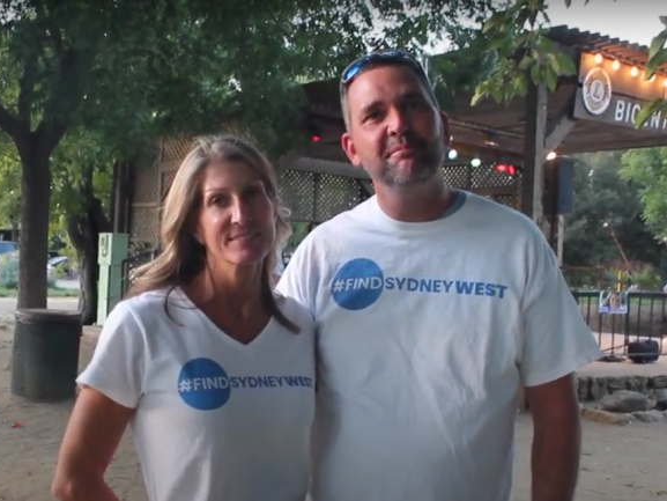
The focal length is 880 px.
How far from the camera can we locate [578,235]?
33562 millimetres

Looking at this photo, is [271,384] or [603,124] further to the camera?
[603,124]

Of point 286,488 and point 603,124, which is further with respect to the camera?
point 603,124

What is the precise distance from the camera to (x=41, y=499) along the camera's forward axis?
4758mm

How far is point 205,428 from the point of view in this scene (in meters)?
1.61

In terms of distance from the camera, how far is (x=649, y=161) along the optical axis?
71.8 feet

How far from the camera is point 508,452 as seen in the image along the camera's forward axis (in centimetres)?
183

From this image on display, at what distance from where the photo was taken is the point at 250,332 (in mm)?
1743

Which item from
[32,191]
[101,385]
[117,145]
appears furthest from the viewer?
[117,145]

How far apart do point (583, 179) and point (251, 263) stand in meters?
35.6

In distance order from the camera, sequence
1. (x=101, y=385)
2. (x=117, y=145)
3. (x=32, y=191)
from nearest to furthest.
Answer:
(x=101, y=385) → (x=32, y=191) → (x=117, y=145)

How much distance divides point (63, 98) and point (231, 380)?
6741 millimetres

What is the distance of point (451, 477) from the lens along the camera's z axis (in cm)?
174

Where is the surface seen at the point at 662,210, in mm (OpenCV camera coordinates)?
(7822, -963, 21448)

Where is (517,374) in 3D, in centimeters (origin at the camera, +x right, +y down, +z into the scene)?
(37, 25, 179)

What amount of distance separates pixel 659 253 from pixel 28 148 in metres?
28.8

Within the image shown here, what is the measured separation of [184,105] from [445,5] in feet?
9.29

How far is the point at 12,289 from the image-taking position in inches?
1012

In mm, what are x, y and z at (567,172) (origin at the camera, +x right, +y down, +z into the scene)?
(2654, -882, 10204)

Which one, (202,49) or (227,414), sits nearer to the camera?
(227,414)

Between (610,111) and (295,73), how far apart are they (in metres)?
3.04

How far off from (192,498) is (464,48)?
7300 millimetres

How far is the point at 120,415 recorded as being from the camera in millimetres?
1618
